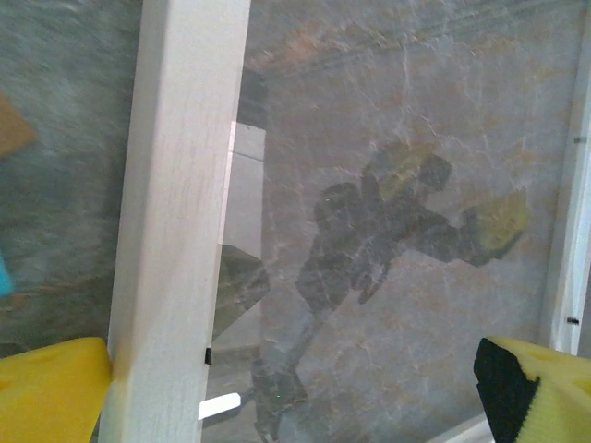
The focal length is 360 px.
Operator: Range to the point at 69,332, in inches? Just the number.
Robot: 3.8
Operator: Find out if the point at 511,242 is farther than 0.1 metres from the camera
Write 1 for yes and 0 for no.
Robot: 1
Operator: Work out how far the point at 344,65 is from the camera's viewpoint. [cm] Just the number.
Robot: 14.3
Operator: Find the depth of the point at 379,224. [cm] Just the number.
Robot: 16.5
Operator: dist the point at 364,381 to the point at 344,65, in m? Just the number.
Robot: 0.141
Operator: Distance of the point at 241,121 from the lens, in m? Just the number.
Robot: 0.119
